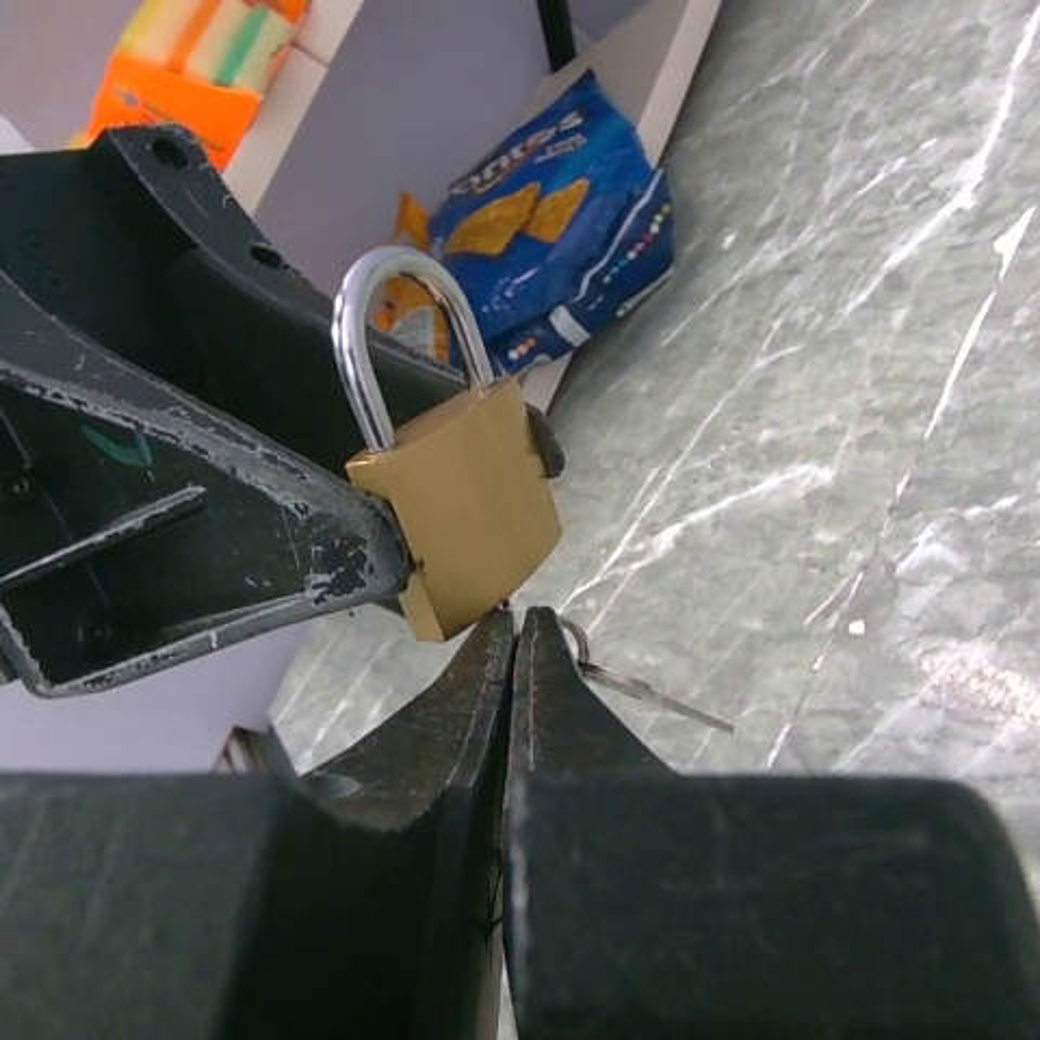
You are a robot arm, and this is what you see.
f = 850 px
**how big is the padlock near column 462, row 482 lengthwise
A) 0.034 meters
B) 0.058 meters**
B

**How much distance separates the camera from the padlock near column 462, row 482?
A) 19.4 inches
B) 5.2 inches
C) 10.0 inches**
B

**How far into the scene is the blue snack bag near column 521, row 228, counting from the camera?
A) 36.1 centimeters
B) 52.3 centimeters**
B

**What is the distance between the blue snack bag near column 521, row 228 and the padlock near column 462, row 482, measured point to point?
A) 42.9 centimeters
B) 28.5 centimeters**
A

